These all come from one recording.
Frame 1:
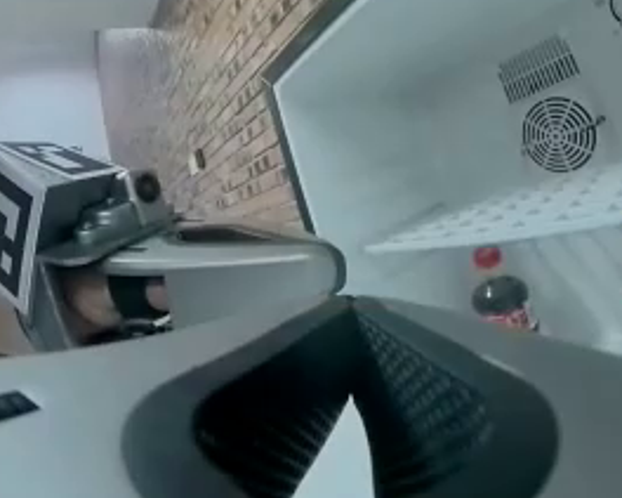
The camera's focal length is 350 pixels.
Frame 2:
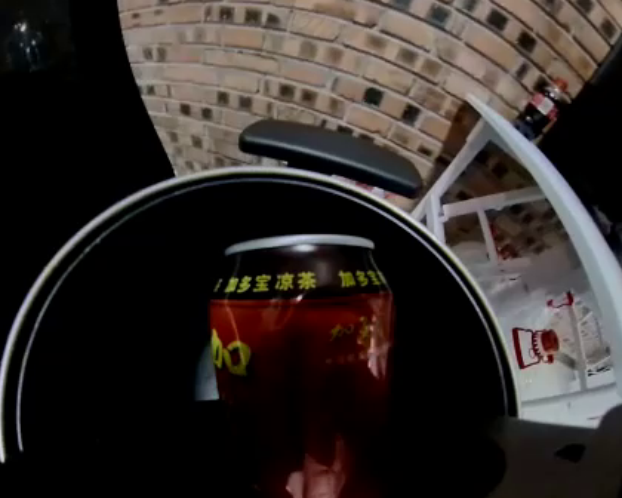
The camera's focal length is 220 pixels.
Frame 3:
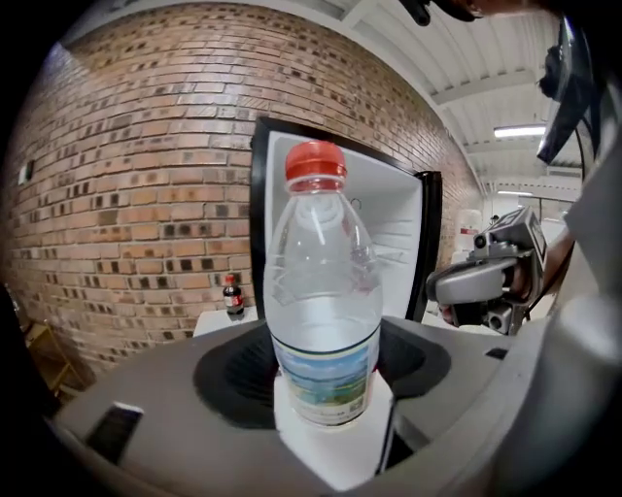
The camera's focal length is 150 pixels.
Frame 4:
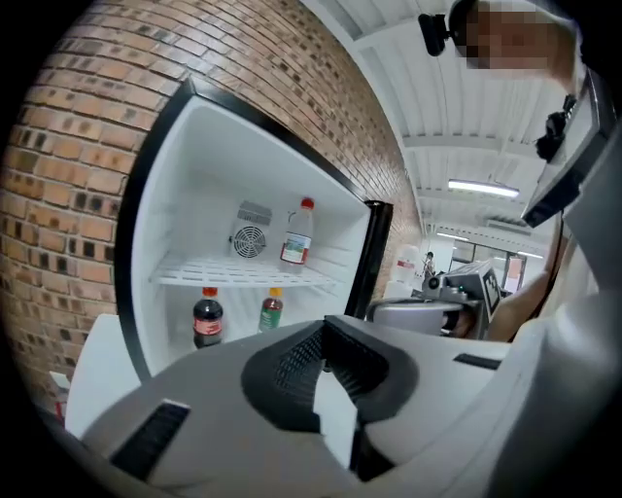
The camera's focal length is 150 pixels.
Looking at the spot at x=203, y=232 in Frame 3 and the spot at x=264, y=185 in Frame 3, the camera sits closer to the spot at x=264, y=185 in Frame 3.
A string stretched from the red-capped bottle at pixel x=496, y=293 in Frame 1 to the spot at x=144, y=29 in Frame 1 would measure 2.56 metres.
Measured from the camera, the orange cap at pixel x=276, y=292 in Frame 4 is 0.35 metres away.
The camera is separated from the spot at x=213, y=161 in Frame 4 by 0.19 metres.
